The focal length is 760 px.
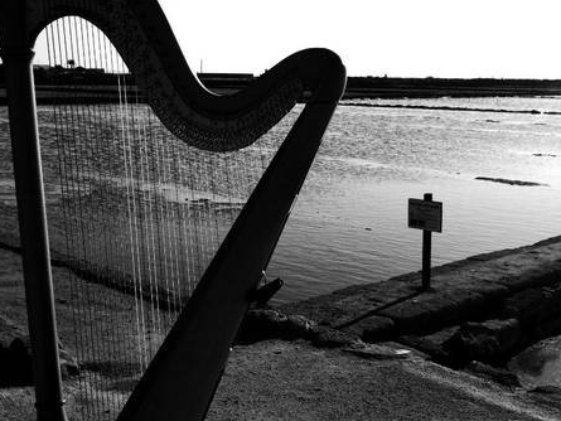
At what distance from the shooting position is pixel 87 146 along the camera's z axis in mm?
19419

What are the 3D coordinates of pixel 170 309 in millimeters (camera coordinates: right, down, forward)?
(-838, 755, 5848)

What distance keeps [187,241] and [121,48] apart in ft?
21.8

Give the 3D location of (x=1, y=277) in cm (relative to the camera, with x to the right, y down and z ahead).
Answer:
(-250, 60, 688)

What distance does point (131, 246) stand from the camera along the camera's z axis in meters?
8.95

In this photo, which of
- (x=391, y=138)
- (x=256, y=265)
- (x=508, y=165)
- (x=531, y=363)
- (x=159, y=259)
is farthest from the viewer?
(x=391, y=138)

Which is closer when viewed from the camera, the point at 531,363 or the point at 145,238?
the point at 531,363

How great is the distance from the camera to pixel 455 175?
659 inches

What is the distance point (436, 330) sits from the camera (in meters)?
6.11

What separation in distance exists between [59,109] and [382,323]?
3.06 meters

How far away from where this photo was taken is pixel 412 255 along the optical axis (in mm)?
9291

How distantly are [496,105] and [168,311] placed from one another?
55.2 m

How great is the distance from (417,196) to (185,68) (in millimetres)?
11511

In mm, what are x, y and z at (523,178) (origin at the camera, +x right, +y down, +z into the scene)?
(5382, -715, 16545)

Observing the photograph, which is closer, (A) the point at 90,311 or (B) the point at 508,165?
(A) the point at 90,311

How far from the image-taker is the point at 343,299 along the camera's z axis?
6.25m

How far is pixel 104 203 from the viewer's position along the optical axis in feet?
37.0

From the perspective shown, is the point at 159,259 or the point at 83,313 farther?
the point at 159,259

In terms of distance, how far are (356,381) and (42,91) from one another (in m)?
2.56

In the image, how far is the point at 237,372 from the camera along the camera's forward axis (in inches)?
182

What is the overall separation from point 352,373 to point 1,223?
6745mm

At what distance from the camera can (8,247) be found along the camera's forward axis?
8089mm

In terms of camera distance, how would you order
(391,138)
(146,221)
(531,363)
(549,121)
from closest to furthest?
(531,363) < (146,221) < (391,138) < (549,121)
